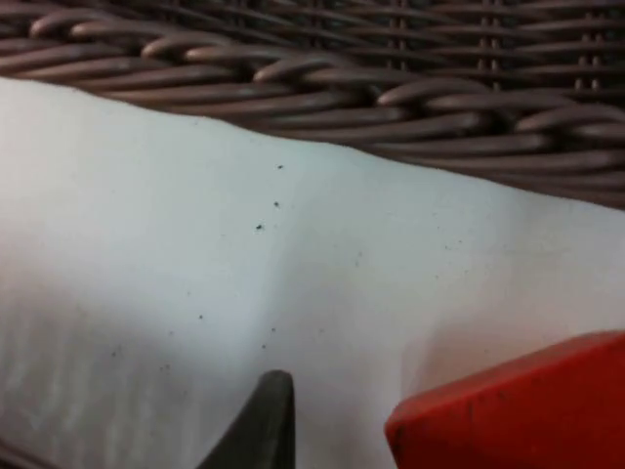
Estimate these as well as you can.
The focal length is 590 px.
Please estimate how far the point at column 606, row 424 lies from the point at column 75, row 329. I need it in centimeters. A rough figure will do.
14 cm.
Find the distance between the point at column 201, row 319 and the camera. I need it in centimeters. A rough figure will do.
17 cm.
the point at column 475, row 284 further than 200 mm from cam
No.
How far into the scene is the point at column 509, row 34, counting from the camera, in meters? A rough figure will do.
0.15 m.
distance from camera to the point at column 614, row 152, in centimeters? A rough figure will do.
9 cm.
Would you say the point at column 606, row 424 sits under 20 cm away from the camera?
Yes.
